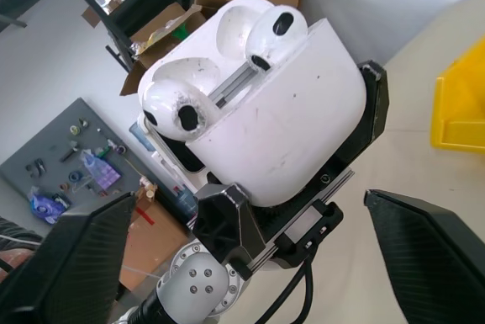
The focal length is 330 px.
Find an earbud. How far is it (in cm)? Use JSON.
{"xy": [278, 32], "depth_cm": 8.3}
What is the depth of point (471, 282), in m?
0.060
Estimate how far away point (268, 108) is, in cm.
8.6
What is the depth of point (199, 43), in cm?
9.8
